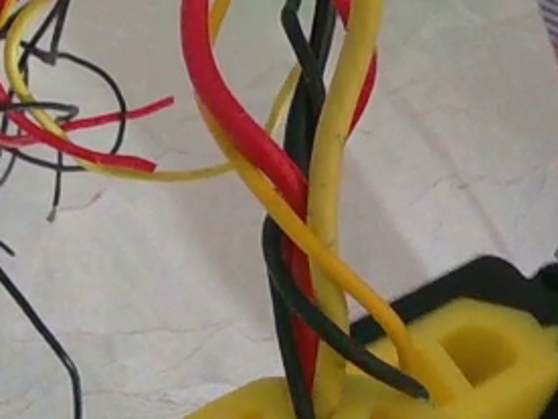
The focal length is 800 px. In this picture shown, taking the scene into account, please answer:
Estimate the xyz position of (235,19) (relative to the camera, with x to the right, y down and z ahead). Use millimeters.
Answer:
(-23, -101, 413)

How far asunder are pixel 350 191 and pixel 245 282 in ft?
0.309

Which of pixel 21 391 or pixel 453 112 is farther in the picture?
pixel 453 112

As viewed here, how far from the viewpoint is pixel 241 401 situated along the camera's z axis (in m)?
0.086

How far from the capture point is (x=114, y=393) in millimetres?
338

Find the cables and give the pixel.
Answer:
(280, 5)

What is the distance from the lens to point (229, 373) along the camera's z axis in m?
0.377

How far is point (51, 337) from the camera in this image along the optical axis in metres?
0.322

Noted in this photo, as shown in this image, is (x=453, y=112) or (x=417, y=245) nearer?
(x=417, y=245)

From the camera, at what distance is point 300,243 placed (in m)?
0.079

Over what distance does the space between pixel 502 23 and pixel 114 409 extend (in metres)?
0.419

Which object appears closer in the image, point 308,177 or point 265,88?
point 308,177

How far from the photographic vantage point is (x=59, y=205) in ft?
1.095

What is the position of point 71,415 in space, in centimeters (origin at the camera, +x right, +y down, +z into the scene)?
(-8.1, 8.0, 32.5)

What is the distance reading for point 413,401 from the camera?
0.281 feet

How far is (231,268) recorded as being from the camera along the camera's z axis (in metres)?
0.387

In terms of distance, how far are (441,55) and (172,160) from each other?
0.243m

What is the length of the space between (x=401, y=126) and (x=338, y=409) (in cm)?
42.2
